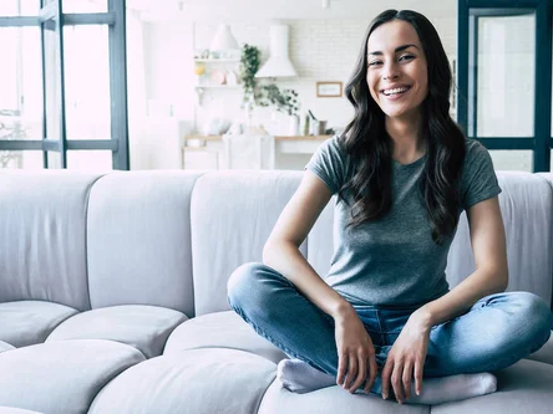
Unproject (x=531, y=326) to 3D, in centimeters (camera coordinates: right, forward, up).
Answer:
(45, 118, -21)

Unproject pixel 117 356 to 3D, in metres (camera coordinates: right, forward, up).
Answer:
(-0.35, 1.48, -0.33)

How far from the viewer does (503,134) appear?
10.4 ft

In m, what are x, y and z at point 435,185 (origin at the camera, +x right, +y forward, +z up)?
(0.33, 1.39, 0.04)

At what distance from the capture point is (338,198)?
148 cm

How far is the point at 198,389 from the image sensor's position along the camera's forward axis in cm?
129

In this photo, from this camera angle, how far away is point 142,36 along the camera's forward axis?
8922 millimetres

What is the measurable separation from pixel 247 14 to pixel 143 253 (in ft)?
22.7

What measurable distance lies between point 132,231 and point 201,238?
0.21 m

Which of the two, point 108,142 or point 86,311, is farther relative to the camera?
point 108,142

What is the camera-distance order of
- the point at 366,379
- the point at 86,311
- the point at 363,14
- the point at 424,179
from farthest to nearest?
the point at 363,14, the point at 86,311, the point at 424,179, the point at 366,379

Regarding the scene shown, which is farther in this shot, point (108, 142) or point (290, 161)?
point (290, 161)

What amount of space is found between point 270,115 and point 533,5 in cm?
624

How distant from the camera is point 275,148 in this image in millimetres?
7634

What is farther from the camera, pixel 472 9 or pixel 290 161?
pixel 290 161

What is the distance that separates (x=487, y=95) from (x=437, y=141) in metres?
1.96

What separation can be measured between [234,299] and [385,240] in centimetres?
34

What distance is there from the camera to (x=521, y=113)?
3.16 meters

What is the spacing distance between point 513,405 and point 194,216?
1118 mm

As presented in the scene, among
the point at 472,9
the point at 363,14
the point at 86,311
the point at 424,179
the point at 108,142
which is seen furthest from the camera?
the point at 363,14

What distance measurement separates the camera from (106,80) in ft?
12.4

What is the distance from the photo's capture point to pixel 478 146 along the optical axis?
1464 millimetres

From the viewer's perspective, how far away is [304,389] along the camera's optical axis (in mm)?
1263
